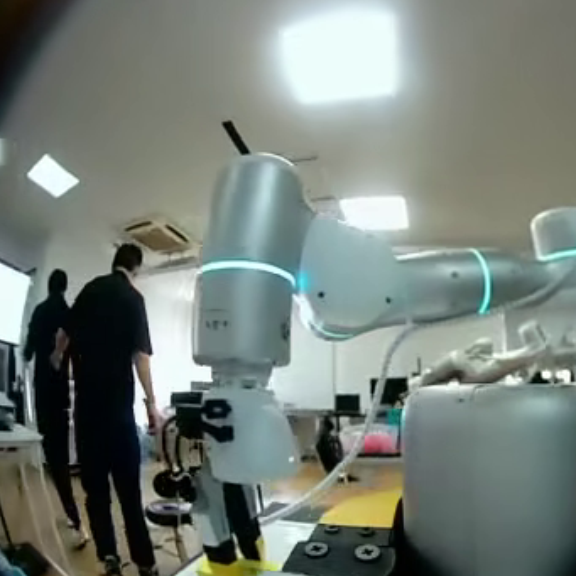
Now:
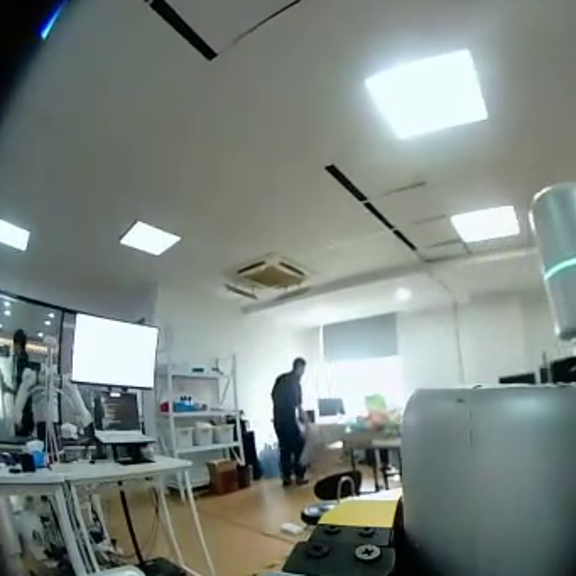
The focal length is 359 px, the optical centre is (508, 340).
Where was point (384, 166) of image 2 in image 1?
[280, 131]
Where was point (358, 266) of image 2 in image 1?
hidden
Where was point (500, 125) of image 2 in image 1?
[407, 105]
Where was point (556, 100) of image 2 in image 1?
[472, 87]
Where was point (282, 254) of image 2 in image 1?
[169, 216]
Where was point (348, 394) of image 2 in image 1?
hidden
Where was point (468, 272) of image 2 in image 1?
hidden
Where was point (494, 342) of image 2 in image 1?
[368, 340]
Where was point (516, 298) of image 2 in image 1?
hidden
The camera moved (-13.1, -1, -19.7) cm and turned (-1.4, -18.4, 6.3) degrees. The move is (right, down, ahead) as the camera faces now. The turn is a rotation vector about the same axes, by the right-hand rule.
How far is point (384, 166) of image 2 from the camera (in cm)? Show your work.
Same point in image 1: (280, 131)
Lens distortion: too large to triangulate
Depth ≈ 229.6 cm
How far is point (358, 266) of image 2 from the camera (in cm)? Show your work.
Same point in image 1: hidden, so can't triangulate
Depth ≈ 401.2 cm
